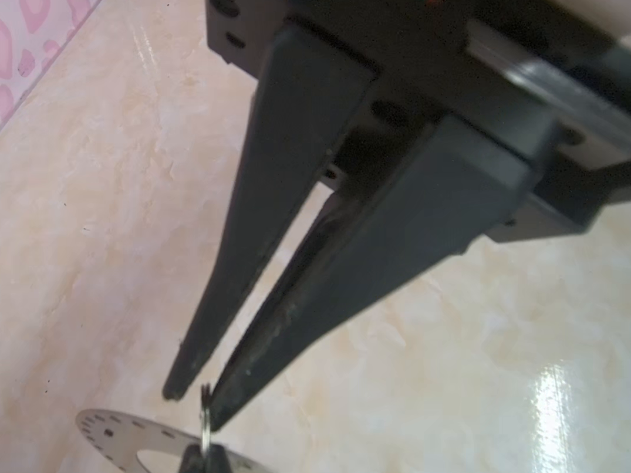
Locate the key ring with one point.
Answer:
(110, 433)

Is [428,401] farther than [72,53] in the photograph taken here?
No

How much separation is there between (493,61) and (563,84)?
1.3 centimetres

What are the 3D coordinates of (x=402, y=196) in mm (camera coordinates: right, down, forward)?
(15, -7, 80)

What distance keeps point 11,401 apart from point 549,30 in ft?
1.240

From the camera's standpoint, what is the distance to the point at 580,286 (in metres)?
0.338

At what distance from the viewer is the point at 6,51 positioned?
1.538ft

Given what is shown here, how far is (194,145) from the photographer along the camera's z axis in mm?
417

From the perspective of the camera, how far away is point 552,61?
88 millimetres

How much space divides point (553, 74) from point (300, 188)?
49 millimetres

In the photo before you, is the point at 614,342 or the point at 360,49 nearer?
the point at 360,49

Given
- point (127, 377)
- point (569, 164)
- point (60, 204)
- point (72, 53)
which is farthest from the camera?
point (72, 53)

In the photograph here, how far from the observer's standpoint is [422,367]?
11.93 inches

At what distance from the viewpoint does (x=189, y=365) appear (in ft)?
0.282

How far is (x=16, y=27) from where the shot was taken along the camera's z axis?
18.80 inches

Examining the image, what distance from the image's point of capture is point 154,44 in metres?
0.521

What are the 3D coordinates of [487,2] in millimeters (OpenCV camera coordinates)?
(29, -40, 83)

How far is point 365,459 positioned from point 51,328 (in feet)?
0.882
